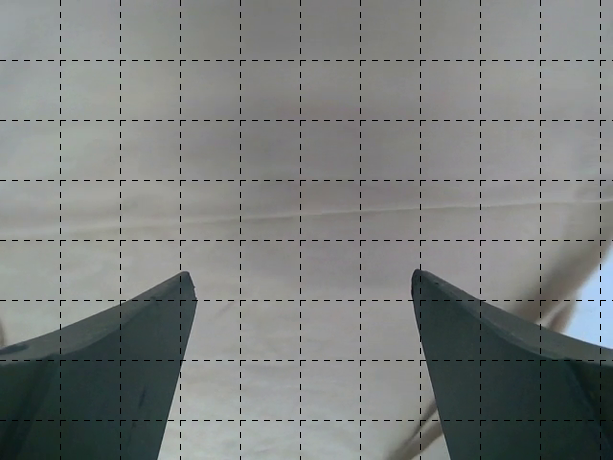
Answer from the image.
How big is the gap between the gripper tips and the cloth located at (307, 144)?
approx. 10.1 cm

